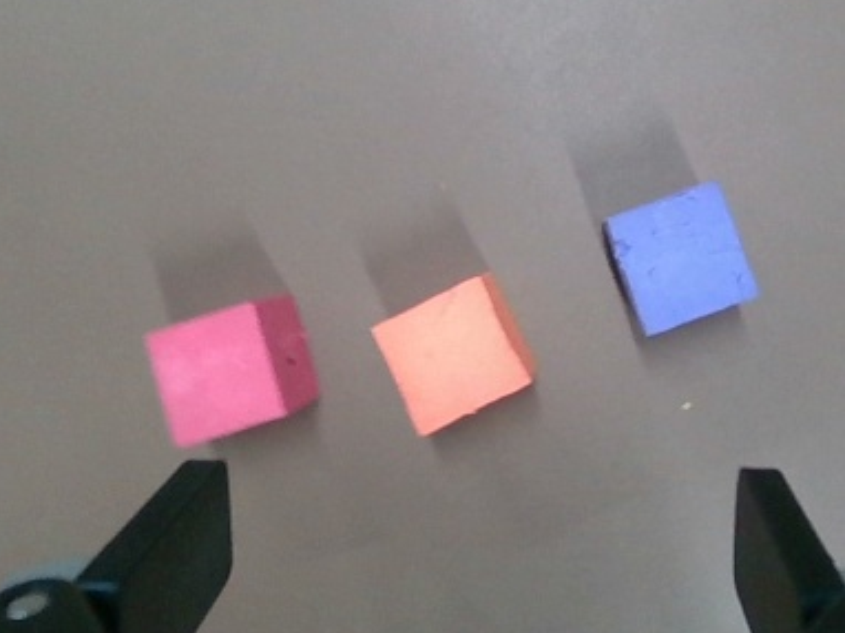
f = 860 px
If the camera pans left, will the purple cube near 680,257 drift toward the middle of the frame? no
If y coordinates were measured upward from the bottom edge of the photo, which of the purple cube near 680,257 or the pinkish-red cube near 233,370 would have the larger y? the purple cube
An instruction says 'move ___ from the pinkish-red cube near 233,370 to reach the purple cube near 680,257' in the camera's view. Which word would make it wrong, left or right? left
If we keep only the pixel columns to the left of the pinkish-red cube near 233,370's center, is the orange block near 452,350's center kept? no
